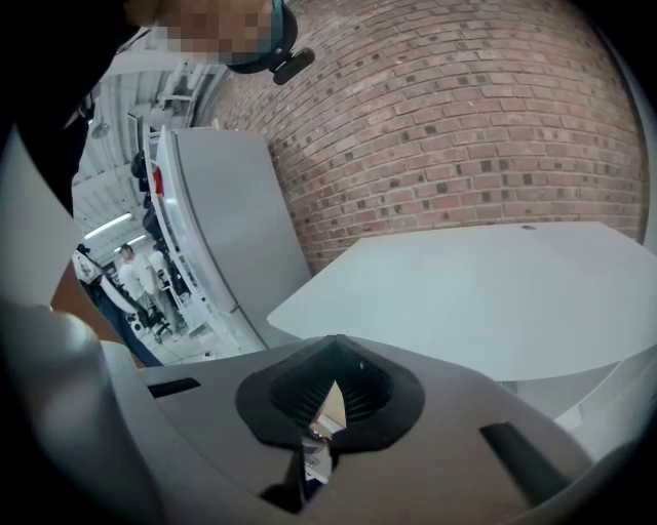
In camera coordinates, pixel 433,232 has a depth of 56.8 centimetres.
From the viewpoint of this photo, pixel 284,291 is 84.7 centimetres away.
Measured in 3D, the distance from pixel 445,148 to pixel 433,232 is 33.7 centimetres.
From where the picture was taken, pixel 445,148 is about 43.3 centimetres away.
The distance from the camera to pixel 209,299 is 73.8 centimetres.
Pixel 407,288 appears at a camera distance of 31.1 centimetres.
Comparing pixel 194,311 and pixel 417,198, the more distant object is pixel 194,311.
